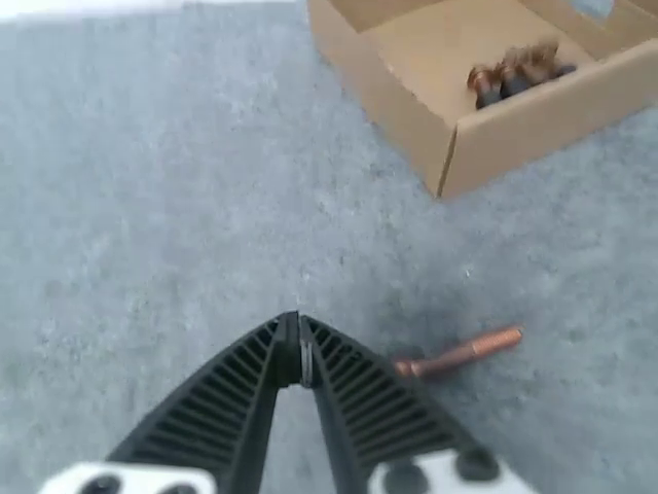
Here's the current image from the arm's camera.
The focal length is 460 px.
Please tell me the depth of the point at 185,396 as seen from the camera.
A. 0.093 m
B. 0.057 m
A
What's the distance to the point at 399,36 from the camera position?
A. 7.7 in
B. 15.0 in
B
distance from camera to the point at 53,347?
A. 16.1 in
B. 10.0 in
B
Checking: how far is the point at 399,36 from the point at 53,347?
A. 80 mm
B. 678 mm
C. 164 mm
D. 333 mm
D
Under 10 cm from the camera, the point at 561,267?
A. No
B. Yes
A
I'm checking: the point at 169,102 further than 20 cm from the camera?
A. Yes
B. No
A
